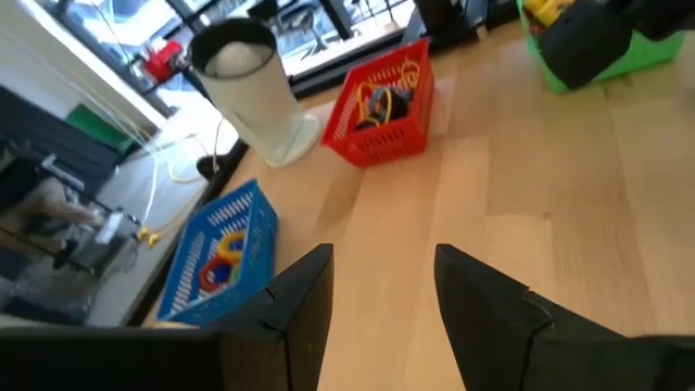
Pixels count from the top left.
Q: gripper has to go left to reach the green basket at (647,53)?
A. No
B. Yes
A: A. No
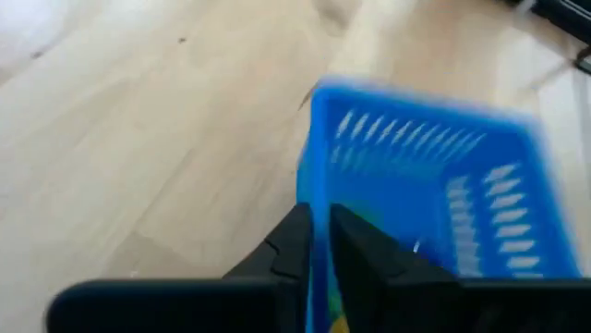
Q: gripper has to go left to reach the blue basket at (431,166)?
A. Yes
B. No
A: B. No
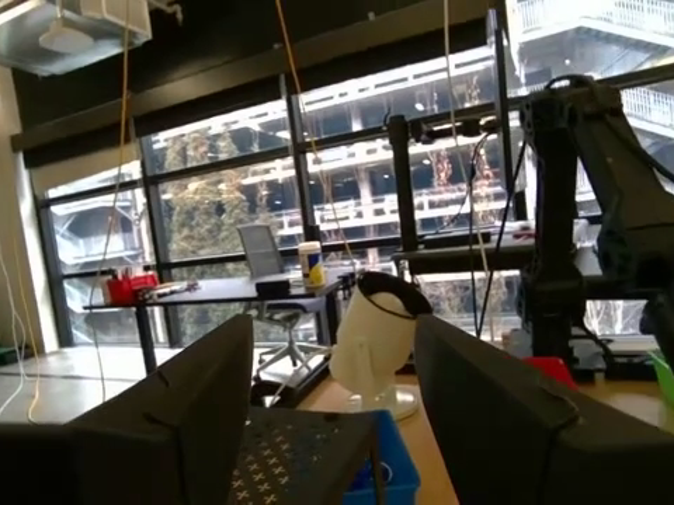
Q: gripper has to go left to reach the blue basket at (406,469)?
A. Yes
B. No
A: B. No
